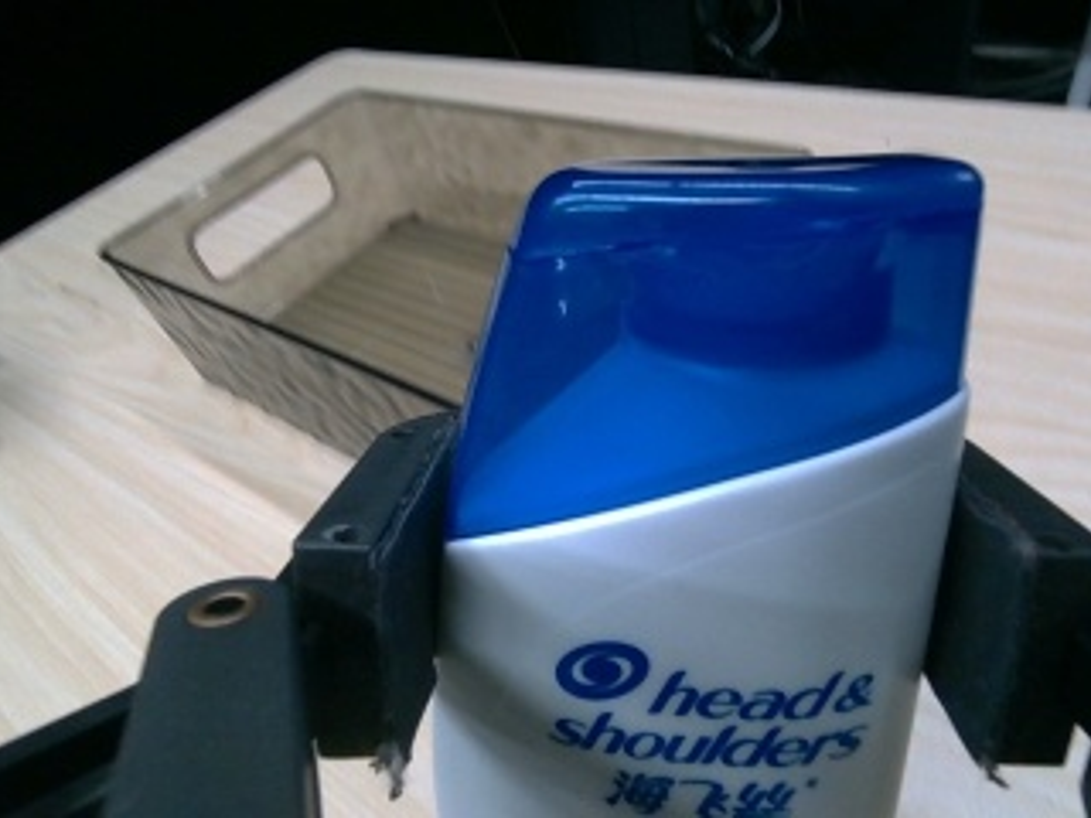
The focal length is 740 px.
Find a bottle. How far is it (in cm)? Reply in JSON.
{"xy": [707, 465], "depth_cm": 7.1}
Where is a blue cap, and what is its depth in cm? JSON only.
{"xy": [731, 315], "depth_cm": 7.0}
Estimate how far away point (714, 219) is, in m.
0.068
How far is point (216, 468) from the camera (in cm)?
32.3
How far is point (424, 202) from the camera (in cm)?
42.7
